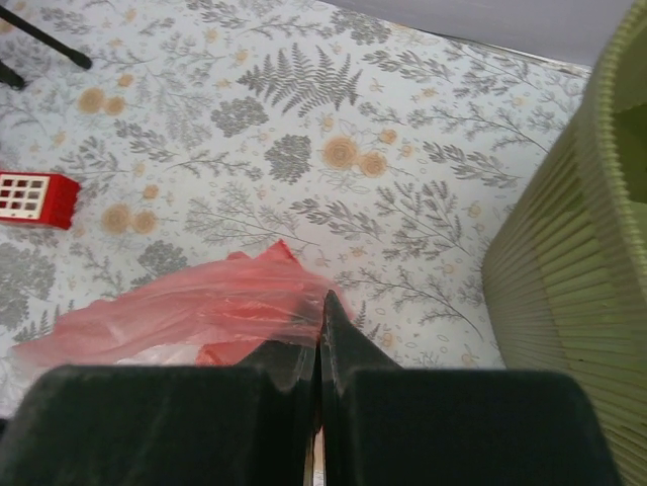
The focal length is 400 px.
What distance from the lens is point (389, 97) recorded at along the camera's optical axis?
18.19 inches

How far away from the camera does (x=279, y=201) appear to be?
458mm

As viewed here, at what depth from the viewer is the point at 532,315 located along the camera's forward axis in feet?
0.784

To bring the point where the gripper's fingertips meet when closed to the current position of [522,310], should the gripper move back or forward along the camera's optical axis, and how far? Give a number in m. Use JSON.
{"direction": "forward", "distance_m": 0.113}

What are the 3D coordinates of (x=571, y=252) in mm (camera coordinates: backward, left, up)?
(-165, -104, -2)

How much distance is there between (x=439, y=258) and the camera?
413 millimetres

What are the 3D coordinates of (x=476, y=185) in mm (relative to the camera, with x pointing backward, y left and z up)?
(-422, -163, 66)

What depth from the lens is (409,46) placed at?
1.547 ft

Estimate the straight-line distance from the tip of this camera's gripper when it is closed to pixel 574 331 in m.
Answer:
0.121

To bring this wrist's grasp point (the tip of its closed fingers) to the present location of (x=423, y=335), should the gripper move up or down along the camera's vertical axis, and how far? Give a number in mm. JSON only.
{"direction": "down", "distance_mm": 70}

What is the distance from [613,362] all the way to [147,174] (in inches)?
19.72

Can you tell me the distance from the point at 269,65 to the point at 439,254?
1.037 feet

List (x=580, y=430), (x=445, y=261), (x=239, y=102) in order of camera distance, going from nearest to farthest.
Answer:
(x=580, y=430) → (x=445, y=261) → (x=239, y=102)

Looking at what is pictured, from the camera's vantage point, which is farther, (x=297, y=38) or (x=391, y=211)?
(x=297, y=38)

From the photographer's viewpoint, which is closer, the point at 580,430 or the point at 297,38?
the point at 580,430

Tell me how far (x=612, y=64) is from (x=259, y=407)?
14.7 cm

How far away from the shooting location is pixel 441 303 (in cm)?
40.3

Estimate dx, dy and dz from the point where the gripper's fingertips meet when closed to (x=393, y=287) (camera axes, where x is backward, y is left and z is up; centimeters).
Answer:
(-26.6, -7.4, -2.2)

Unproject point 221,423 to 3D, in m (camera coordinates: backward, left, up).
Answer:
(-0.031, 0.008, -0.014)

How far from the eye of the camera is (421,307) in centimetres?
40.6

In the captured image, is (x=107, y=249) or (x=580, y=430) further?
(x=107, y=249)

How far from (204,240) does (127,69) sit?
280mm

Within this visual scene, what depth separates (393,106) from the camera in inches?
18.05

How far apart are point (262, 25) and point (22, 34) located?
1.247ft

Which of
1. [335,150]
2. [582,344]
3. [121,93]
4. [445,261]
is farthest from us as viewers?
[121,93]

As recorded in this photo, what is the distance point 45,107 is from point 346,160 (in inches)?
17.25

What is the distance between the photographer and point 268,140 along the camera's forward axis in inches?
18.81
